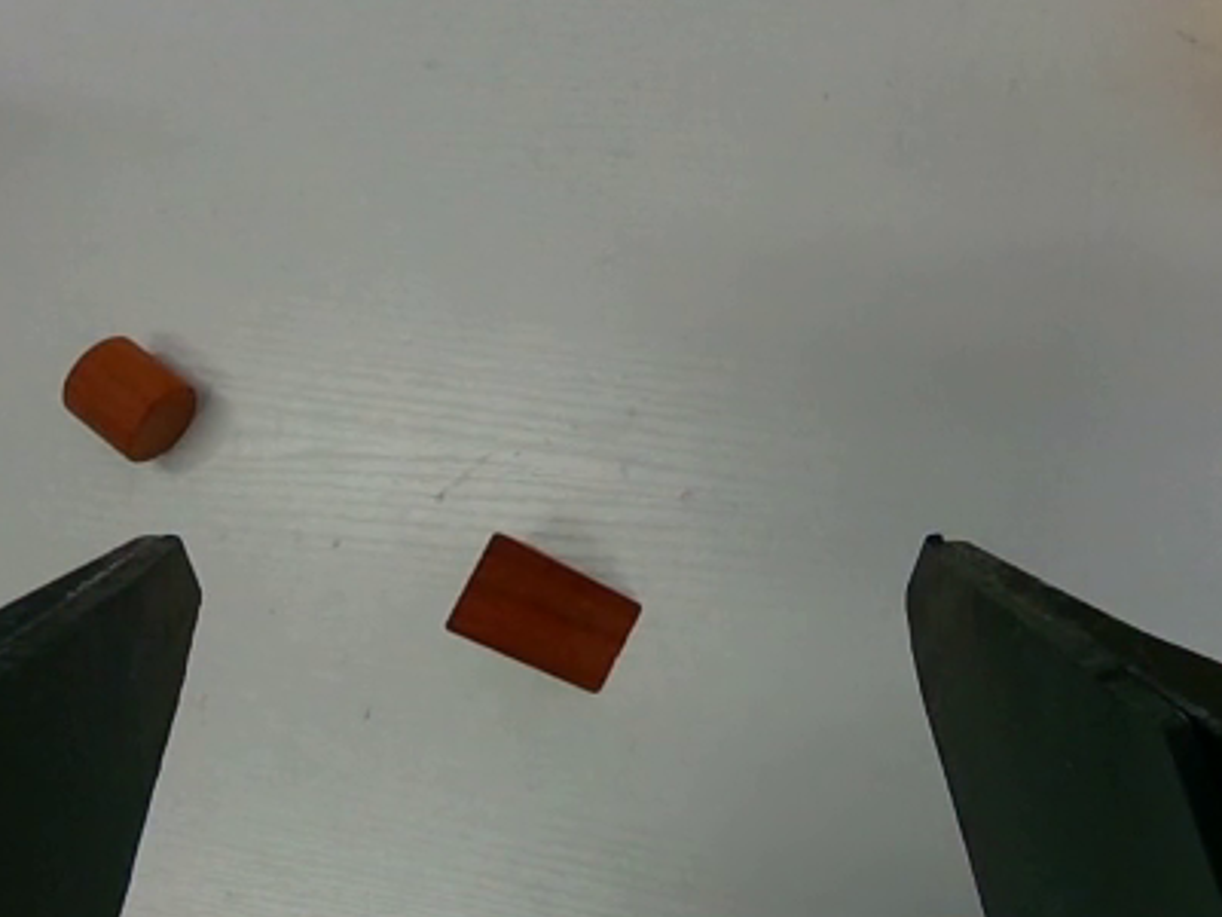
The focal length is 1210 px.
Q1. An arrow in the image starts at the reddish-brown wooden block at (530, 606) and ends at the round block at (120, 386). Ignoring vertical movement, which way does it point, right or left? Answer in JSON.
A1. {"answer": "left"}

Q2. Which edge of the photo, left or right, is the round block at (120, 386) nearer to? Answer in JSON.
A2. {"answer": "left"}

